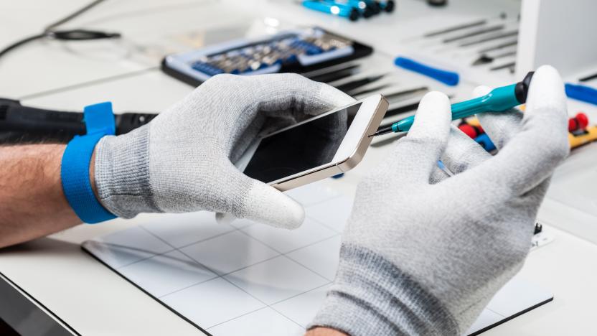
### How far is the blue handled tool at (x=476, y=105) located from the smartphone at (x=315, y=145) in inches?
4.7in

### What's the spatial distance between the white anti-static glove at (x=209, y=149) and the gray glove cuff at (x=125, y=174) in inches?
2.4in

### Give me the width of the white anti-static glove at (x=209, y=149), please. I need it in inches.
3.5in

